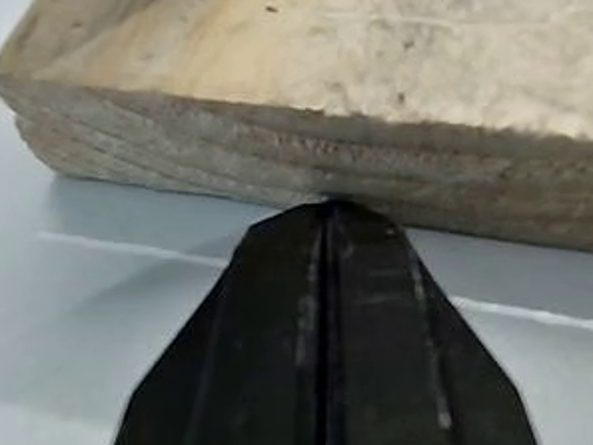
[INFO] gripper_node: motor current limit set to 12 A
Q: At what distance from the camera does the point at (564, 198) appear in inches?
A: 3 in.
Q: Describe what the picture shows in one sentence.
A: A black gripper points at the edge of a worn piece of wood above a smooth, pale grey surface.
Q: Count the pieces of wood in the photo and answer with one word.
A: One
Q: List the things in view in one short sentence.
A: A weathered wooden board, a black gripper and a pale grey surface with a white line are in view.
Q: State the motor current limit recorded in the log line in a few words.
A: 12 A
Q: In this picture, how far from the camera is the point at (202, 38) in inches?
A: 3 in.
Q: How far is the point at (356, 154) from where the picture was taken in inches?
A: 3 in.
